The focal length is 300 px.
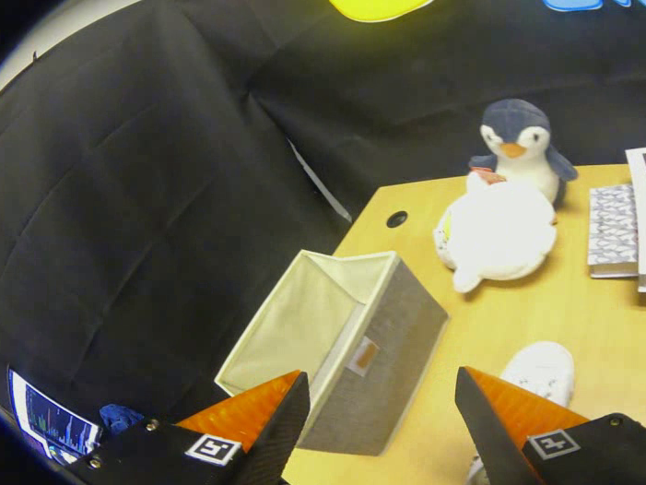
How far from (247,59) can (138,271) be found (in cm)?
81.8

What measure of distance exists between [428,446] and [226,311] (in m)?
0.840

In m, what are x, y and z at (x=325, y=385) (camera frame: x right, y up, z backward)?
(-0.003, -0.140, -0.232)

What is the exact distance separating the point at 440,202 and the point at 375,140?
0.289 meters

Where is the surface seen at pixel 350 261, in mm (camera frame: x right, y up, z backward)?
(34, -27, -372)

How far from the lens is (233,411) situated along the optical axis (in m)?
0.098

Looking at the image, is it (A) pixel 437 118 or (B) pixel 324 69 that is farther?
(B) pixel 324 69

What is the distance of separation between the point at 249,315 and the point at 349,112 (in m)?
0.808

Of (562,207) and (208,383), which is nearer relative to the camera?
(562,207)

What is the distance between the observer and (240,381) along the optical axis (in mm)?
382

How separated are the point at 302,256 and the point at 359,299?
0.136 metres

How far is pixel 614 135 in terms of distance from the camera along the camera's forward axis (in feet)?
1.025

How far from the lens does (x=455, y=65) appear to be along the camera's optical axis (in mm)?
444

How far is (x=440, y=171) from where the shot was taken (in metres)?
0.712

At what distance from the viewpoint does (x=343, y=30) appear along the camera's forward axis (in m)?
0.520

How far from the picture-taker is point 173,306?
883 mm

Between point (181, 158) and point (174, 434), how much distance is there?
99.1 cm

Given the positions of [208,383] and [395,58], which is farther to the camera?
[208,383]

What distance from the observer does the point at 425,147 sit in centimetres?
67.7

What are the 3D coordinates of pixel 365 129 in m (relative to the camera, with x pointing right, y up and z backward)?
(0.102, 0.350, -0.759)

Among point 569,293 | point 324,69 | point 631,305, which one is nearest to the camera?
point 631,305

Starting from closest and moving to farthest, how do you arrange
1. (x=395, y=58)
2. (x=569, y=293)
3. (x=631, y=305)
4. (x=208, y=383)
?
(x=631, y=305), (x=569, y=293), (x=395, y=58), (x=208, y=383)

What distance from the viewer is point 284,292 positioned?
1.458 feet
